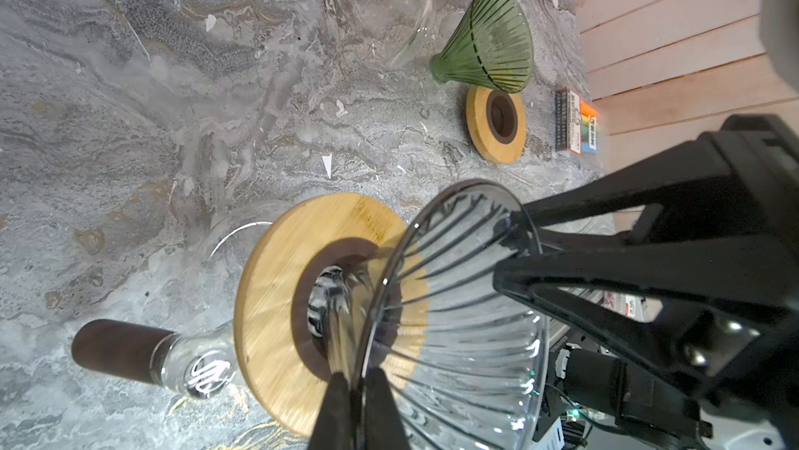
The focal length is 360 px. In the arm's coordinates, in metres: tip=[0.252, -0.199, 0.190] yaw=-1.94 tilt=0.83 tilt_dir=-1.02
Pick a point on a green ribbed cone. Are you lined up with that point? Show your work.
Green ribbed cone: at (505, 43)
Going straight down, the gripper lands at: (266, 343)
Gap right in the image: about 0.264 m
Gap up in the image: about 0.224 m
Image right, in the arm's axes = (cos(yaw), sin(yaw)) = (cos(-1.94), sin(-1.94)) = (-0.361, -0.933)
Image up, in the arm's axes = (-sin(yaw), cos(yaw)) = (0.933, -0.361)
Move = gap right * image right + gap up * image up = 0.264 * (-0.361, -0.933) + 0.224 * (0.933, -0.361) = (0.114, -0.327) m
Target = tip + move = (0.252, -0.199) + (0.114, -0.327) = (0.366, -0.526) m
Distance to move = sqrt(0.114^2 + (-0.327)^2) = 0.346 m
Lined up (within 0.02 m)? 0.346 >= 0.02, so no
